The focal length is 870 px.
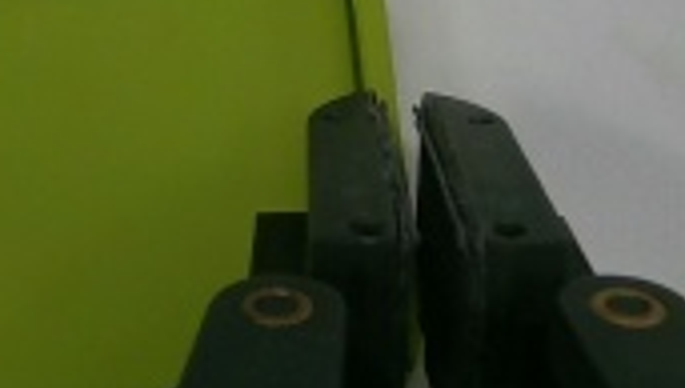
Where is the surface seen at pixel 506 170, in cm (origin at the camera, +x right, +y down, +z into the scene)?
(1.5, -0.2, 8.2)

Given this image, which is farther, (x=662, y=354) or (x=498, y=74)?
(x=498, y=74)

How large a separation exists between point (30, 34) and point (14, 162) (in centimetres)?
1.8

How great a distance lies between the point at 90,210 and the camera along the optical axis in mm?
106

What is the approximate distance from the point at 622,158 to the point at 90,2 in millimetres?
75

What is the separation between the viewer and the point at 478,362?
0.246 ft

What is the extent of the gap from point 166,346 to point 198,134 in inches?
1.00

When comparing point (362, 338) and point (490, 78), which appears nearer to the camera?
point (362, 338)

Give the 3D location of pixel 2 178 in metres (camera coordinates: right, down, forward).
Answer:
(-0.043, -0.002, 0.109)

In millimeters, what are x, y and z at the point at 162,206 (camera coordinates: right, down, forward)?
(-22, 1, 105)

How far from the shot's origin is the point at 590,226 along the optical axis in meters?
0.118

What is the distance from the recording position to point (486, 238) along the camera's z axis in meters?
0.072

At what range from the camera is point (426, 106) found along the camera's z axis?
0.311 ft

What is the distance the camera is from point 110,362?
102 millimetres

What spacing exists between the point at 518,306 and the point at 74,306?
0.055 metres

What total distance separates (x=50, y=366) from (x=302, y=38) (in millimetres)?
49

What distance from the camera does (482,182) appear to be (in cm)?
8.0

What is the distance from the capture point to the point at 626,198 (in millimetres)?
118

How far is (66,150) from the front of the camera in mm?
109

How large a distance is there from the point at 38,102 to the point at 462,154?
5.9 centimetres

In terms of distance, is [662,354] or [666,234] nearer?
[662,354]
